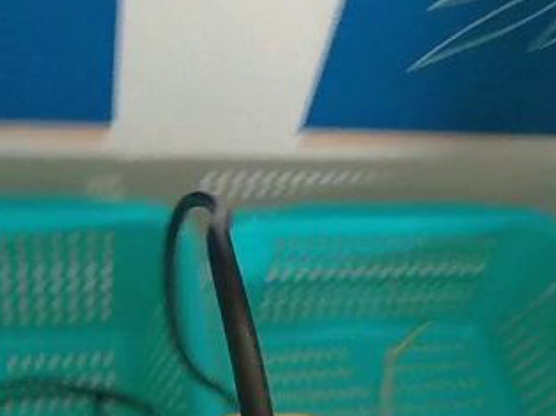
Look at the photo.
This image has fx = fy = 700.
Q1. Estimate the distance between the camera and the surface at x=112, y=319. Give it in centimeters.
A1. 47.1

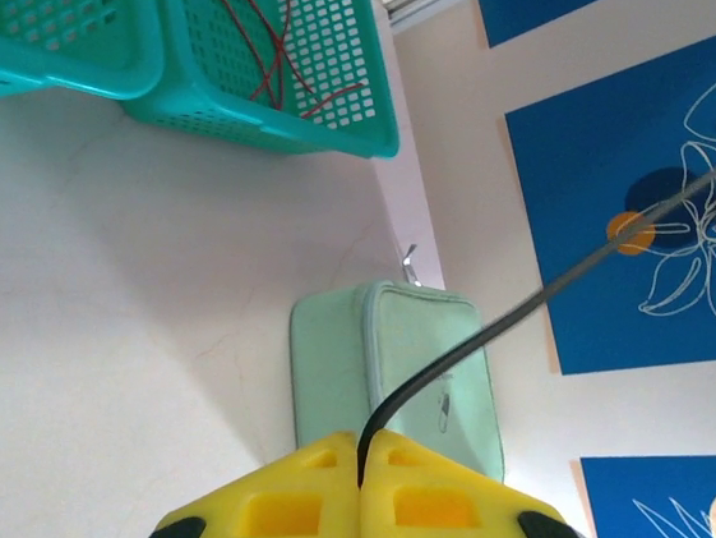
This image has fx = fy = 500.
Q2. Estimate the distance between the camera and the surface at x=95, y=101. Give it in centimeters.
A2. 33.9

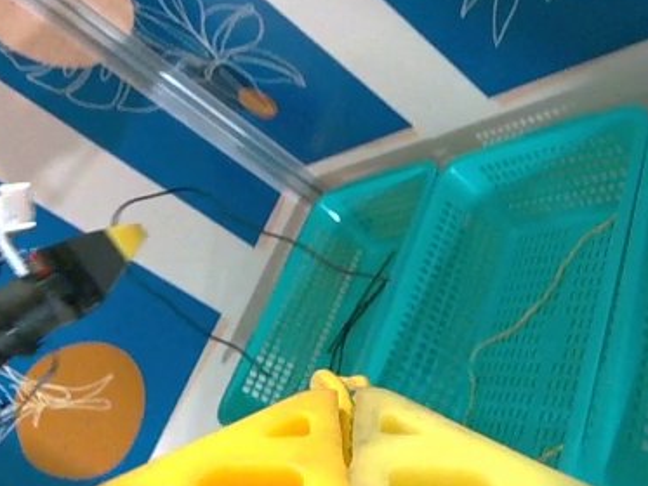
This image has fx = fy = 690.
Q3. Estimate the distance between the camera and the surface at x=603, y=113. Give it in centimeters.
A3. 60.5

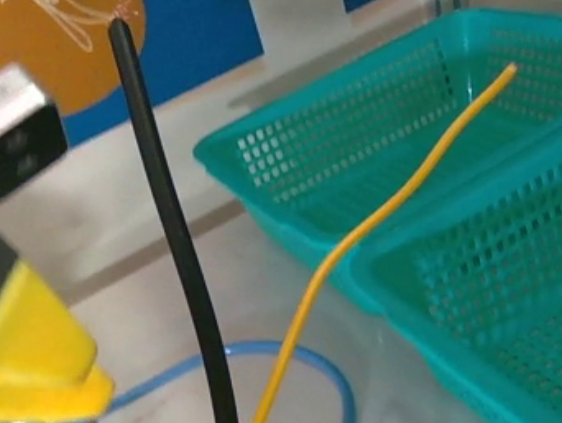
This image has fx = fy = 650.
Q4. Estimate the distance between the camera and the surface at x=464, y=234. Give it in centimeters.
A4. 43.6

